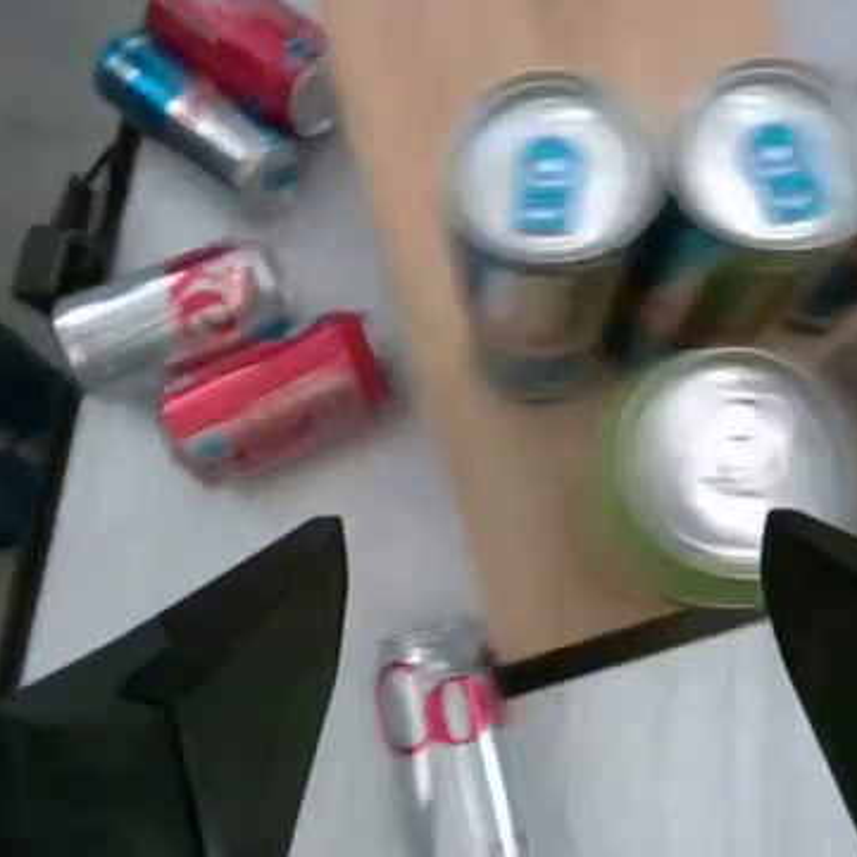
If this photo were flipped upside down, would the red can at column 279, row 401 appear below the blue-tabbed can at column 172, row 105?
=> No.
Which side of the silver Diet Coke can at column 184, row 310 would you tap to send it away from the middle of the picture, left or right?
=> Right.
